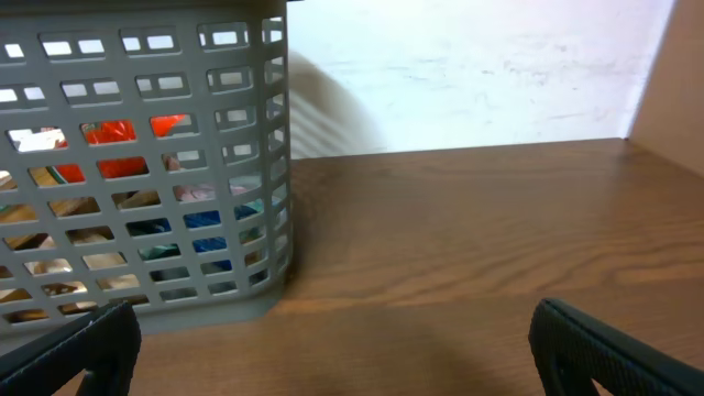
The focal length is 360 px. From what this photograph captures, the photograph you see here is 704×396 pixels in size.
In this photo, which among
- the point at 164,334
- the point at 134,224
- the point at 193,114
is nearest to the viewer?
the point at 193,114

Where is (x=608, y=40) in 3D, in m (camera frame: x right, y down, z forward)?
(0.409, -0.246, 0.556)

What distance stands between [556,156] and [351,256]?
0.418m

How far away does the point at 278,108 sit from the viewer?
24.0cm

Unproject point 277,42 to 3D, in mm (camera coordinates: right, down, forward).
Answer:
(-43, -94, 218)

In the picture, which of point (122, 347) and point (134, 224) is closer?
point (122, 347)

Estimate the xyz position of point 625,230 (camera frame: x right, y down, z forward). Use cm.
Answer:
(32.0, 3.9, 41.0)

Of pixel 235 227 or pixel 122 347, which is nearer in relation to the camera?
pixel 122 347

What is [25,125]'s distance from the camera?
18.8 cm

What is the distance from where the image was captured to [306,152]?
0.621 m

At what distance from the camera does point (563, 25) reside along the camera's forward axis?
1.776 ft

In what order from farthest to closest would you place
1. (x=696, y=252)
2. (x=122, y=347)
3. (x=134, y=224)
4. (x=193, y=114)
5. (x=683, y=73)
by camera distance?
(x=683, y=73), (x=696, y=252), (x=134, y=224), (x=193, y=114), (x=122, y=347)

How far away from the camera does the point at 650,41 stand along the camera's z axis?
56.1 cm

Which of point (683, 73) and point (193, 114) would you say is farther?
point (683, 73)

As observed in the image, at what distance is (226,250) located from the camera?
260 millimetres

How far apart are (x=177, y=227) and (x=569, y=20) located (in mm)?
612

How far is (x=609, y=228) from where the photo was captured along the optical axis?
413mm

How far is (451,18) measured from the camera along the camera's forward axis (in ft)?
1.726

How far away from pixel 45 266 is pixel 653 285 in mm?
508

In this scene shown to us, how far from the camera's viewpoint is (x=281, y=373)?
10.67 inches

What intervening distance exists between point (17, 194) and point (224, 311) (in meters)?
0.166

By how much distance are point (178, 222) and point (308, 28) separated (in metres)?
0.391

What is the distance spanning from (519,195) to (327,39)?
0.356 m
